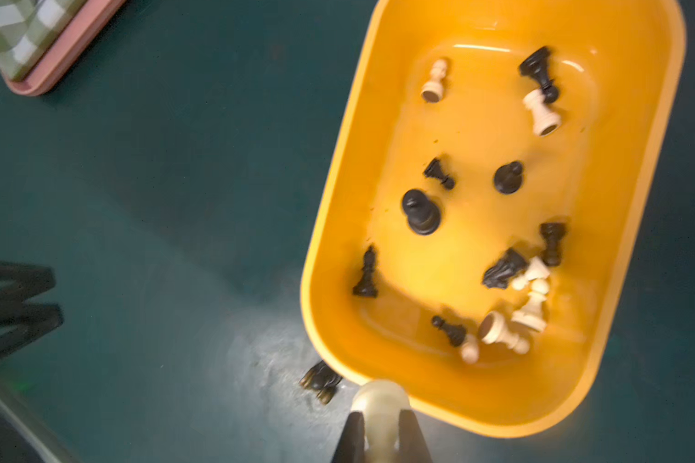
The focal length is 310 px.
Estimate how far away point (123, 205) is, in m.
0.316
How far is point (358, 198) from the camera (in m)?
0.222
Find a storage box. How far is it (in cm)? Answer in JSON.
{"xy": [320, 252], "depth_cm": 19.2}
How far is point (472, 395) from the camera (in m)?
0.190
